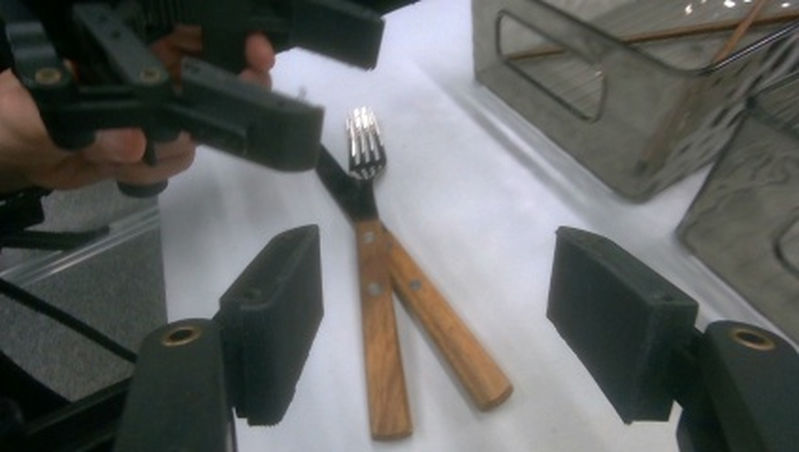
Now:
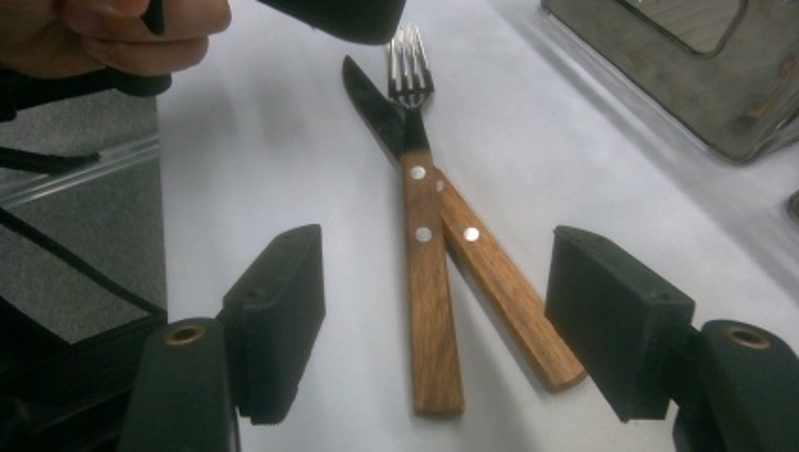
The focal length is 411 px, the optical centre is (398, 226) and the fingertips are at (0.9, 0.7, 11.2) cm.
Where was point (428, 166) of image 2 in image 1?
[377, 230]
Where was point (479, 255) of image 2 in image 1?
[422, 301]
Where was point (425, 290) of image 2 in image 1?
[376, 335]
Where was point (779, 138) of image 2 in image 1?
[662, 179]
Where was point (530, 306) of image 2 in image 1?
[462, 340]
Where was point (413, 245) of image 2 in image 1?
[366, 299]
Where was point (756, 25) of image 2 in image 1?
[618, 98]
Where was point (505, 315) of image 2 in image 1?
[443, 349]
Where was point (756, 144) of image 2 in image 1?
[646, 184]
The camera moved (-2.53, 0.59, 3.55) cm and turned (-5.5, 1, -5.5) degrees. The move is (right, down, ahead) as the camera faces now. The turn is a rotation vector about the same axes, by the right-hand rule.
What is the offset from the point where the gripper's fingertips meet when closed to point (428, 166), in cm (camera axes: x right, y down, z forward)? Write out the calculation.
Match in image 1: (377, 230)
Lens distortion: small
Corrected for the turn = (377, 230) rotated by (5.5, -1, 5.5) degrees = (371, 188)
Parallax in x = 371 - 428 = -57 px
Pixels from centre = 371 - 398 = -27 px
Depth = (focal length * move right - pixels from centre * move ahead) / parallax = (411 * (-2.53) - (-27) * 3.55) / (-57) = (-1039.83 - (-95.85)) / (-57) = -943.98 / (-57) = 16.6 cm
Right of the camera = (x - centre x) * depth / focal length = (428 - 398) * 16.6 / 411 = 1.2 cm
Down from the camera = (y - centre y) * depth / focal length = (166 - 226) * 16.6 / 411 = -2.4 cm
From the fingertips = (right, down, depth) - fingertips = (1.2, -2.4, 16.6) - (0.9, 0.7, 11.2) = (0.3, -3.1, 5.4) cm
If I closed now, would that point be between the fingertips? no
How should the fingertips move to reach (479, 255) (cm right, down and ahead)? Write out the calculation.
Match in image 1: (422, 301)
Lens distortion: small
Corrected for the turn = (422, 301) rotated by (5.5, -1, 5.5) degrees = (409, 262)
Parallax in x = 409 - 479 = -70 px
Pixels from centre = 409 - 398 = 11 px
Depth = (focal length * move right - pixels from centre * move ahead) / parallax = (411 * (-2.53) - 11 * 3.55) / (-70) = (-1039.83 - 39.05) / (-70) = -1078.88 / (-70) = 15.4 cm
Right of the camera = (x - centre x) * depth / focal length = (479 - 398) * 15.4 / 411 = 3.0 cm
Down from the camera = (y - centre y) * depth / focal length = (255 - 226) * 15.4 / 411 = 1.1 cm
From the fingertips = (right, down, depth) - fingertips = (3.0, 1.1, 15.4) - (0.9, 0.7, 11.2) = (2.1, 0.4, 4.2) cm
If I closed now, would that point be between the fingertips? no
